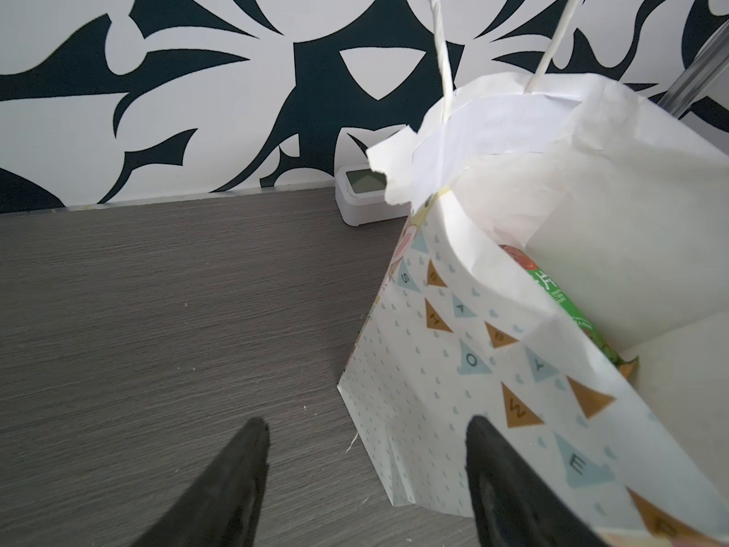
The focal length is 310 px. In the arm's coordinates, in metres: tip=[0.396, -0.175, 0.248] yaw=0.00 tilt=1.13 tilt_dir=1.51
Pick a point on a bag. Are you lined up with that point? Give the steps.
Bag: pixel (558, 169)
Spot straight below the gripper: (330, 489)
Error right in the image ≈ 0.152 m
Error up in the image ≈ 0.171 m
Image right, in the arm's axes = (cos(yaw), sin(yaw)) = (cos(0.00), sin(0.00)) = (1.000, 0.000)
Image up, in the arm's axes = (-sin(yaw), cos(yaw)) = (0.000, 1.000)
Move = error right × image right + error up × image up = 0.152 × (1.000, 0.000) + 0.171 × (0.000, 1.000) = (0.152, 0.171) m
Target = tip + move = (0.396, -0.175) + (0.152, 0.171) = (0.548, -0.004) m
Distance to move = √(0.152² + 0.171²) = 0.229 m
Lined up (within 0.02 m)? 0.229 ≥ 0.02, so no
